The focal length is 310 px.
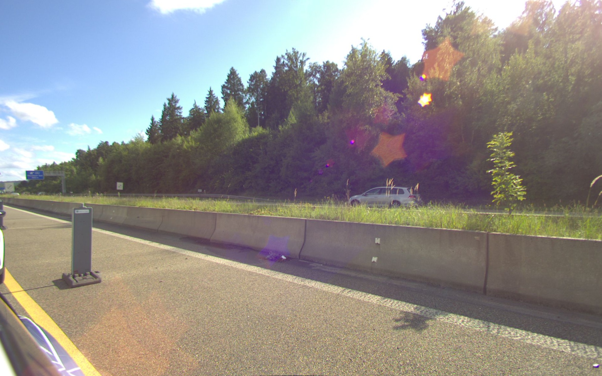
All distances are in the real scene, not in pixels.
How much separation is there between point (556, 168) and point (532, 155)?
7.26 feet

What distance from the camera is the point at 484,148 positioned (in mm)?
24541

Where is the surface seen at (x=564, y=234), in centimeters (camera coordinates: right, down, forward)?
(358, 62, 419)

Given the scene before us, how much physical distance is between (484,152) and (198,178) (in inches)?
1788

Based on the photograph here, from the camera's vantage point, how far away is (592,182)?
19774mm

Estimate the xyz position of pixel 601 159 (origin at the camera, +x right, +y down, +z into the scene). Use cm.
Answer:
(1696, -148, 1738)

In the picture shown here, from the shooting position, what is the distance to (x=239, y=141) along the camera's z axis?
45.5m

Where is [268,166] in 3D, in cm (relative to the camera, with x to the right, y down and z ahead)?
(-365, -263, 4063)

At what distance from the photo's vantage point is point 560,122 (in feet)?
69.4

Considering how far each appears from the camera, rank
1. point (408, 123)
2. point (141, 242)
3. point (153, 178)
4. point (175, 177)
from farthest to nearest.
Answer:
point (153, 178) > point (175, 177) > point (408, 123) > point (141, 242)

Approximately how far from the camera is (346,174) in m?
31.5

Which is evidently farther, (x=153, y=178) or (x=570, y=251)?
(x=153, y=178)

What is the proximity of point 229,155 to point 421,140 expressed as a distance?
28.2 metres

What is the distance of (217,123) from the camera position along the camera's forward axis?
46.7 m

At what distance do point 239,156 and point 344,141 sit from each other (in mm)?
18833

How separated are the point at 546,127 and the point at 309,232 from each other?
2682 cm

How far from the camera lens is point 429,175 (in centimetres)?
2619

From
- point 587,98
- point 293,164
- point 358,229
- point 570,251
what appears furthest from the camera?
point 293,164

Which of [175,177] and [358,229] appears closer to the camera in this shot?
[358,229]

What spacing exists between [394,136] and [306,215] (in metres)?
23.8

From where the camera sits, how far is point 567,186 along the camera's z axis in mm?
19794

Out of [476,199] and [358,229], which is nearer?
[358,229]

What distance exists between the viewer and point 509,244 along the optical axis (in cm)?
437
